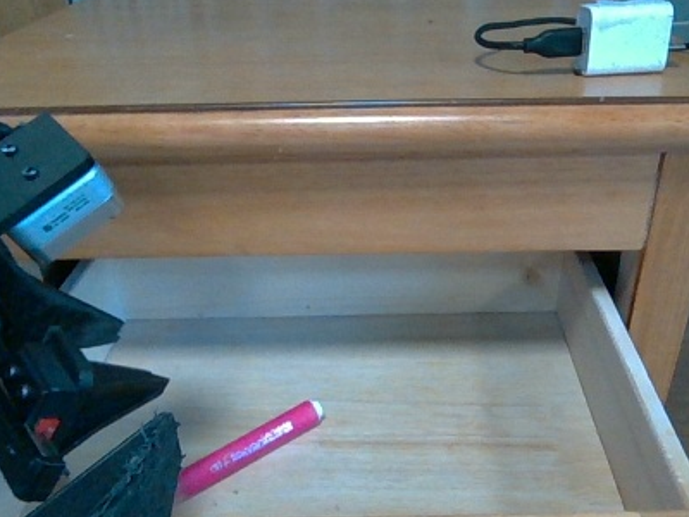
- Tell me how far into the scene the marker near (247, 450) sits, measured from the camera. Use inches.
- Roughly 16.1in from the viewpoint.
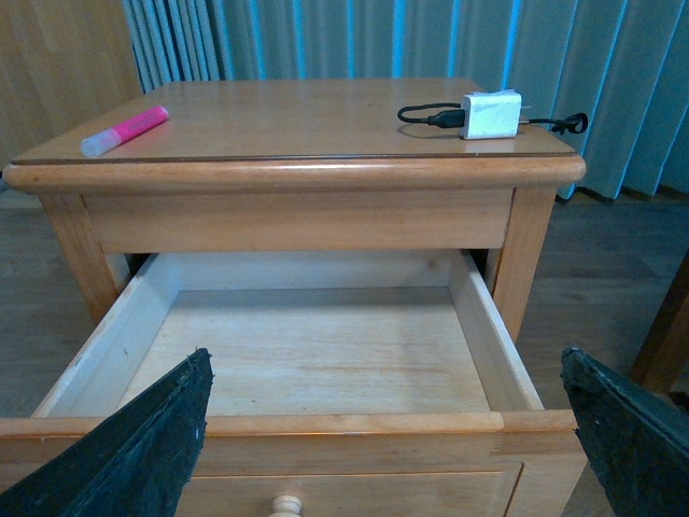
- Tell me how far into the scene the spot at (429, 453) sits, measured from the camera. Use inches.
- Roughly 9.9in from the viewpoint.
